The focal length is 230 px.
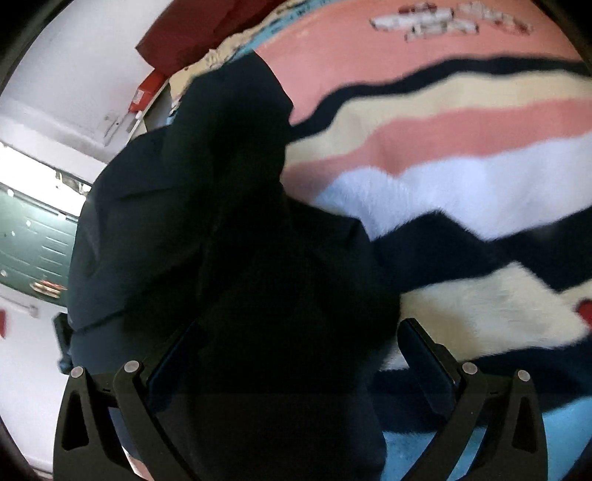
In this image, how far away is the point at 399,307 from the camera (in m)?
0.111

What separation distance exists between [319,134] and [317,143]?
0.040ft

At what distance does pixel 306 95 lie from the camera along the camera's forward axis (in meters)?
0.232

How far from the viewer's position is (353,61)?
204 millimetres

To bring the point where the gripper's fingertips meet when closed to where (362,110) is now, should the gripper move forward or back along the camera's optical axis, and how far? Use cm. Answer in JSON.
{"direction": "forward", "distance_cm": 2.5}

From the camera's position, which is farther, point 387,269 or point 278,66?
point 278,66

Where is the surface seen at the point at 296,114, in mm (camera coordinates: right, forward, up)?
(-4, 229, 158)

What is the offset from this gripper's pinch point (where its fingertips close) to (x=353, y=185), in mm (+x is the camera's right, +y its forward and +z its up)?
(33, 10, 79)

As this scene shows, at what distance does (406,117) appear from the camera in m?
0.129

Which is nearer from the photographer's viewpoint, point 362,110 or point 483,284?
point 483,284

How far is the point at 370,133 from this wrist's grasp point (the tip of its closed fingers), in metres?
0.133

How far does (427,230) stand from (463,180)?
0.037m

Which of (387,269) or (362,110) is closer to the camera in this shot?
(387,269)

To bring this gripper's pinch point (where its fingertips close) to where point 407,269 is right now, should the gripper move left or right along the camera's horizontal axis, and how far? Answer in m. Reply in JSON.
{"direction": "right", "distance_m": 0.053}

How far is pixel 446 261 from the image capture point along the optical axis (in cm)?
8.9

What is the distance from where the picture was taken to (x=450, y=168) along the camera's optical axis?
0.101 m

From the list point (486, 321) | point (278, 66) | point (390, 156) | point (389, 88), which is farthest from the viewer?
point (278, 66)

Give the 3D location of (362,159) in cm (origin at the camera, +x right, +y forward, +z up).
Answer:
(4.2, 14.2, 6.3)

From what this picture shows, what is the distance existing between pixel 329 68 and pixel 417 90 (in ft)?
0.518

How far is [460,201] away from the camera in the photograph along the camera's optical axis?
9.3 centimetres

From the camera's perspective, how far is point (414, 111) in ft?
0.416

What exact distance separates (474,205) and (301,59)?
373mm

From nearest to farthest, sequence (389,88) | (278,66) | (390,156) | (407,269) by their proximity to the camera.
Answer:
(407,269) → (390,156) → (389,88) → (278,66)

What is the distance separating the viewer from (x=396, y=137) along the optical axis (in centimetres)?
12.9

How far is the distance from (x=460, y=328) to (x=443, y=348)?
0.049 ft

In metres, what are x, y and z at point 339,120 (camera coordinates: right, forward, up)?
(0.034, 0.171, 0.113)

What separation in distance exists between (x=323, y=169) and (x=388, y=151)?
0.054 m
